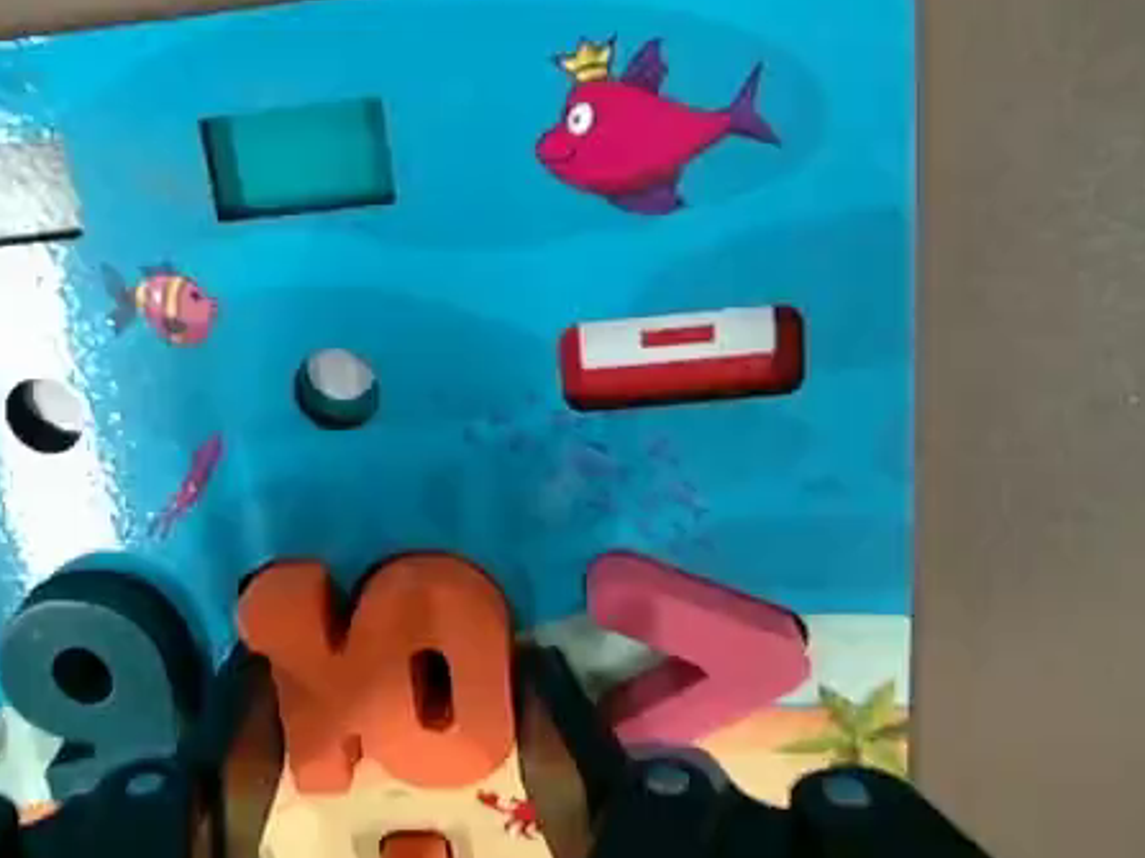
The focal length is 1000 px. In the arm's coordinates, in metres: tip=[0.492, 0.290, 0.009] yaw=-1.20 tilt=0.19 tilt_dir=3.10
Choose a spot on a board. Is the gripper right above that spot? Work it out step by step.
Board: at (413, 72)
Spot straight below the gripper: (412, 679)
Offset right in the picture ≈ 0.001 m
Offset up in the picture ≈ 0.092 m
Picture right, in the arm's axes = (cos(yaw), sin(yaw)) = (cos(-1.20), sin(-1.20)) = (0.362, -0.932)
Picture up, in the arm's axes = (-sin(yaw), cos(yaw)) = (0.932, 0.362)
Move = offset right · picture right + offset up · picture up = 0.001 · (0.362, -0.932) + 0.092 · (0.932, 0.362) = (0.086, 0.032) m
Target = tip + move = (0.492, 0.290) + (0.086, 0.032) = (0.578, 0.322) m
Distance to move = √(0.086² + 0.032²) = 0.092 m
Lined up (within 0.02 m)? 0.092 ≥ 0.02, so no
